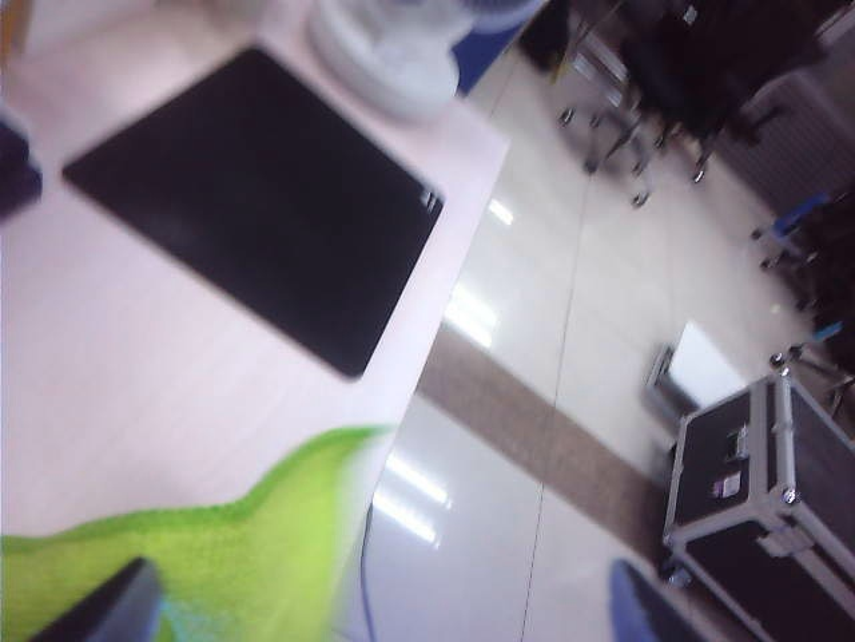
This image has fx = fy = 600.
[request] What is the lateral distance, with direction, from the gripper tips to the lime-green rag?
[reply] left by 0.108 metres
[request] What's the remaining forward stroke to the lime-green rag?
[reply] ~0.183 metres
